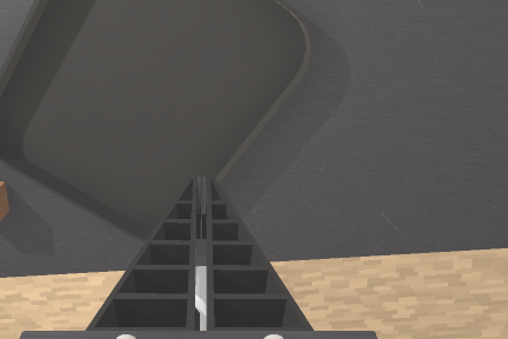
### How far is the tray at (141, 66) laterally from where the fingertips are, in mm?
60 left

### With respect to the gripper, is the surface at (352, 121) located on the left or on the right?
right

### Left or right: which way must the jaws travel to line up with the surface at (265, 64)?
right

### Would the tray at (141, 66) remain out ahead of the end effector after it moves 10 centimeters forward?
yes

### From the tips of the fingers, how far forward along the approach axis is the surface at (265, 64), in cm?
23.5

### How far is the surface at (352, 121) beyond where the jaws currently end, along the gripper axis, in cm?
22.6

